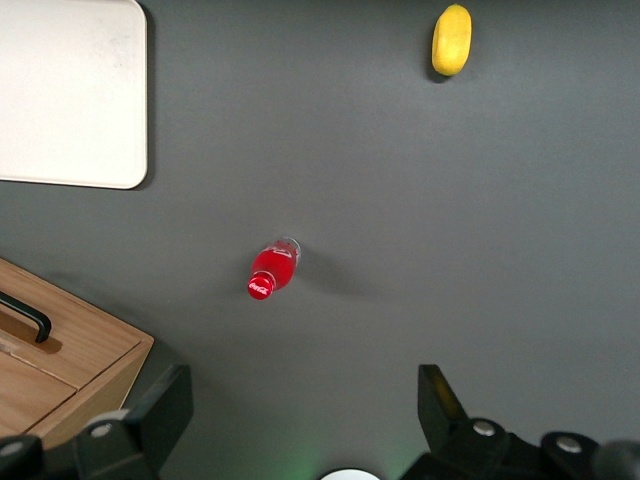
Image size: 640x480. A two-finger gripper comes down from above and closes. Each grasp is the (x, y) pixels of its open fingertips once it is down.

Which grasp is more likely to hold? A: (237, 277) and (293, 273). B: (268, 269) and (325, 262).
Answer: A

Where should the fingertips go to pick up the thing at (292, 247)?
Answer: [[246, 254], [286, 301]]

